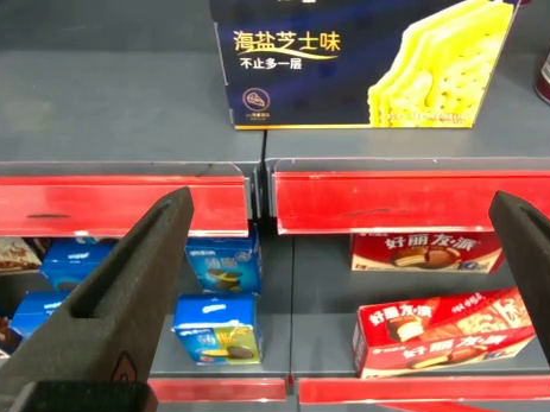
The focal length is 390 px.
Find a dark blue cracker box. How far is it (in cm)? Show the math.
Location: (216, 330)
Endpoints: (172, 328), (258, 328)
Size in pixels = 258 - 172 = 86 px
Physical size: about 10.2 cm
Depth = focal length * physical size / size in pixels = 390 * 10.2 / 86 = 46.3 cm
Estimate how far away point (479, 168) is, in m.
0.243
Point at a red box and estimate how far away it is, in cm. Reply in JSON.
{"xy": [467, 253], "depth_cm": 61.7}
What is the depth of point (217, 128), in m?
0.260
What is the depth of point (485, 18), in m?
0.204
